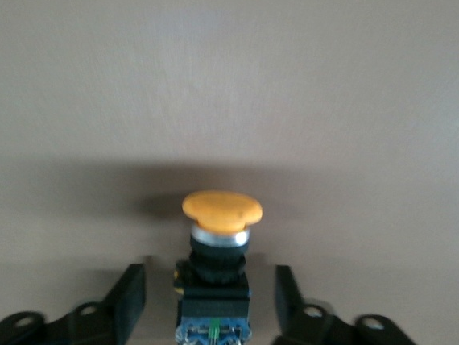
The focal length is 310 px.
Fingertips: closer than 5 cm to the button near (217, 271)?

Yes.

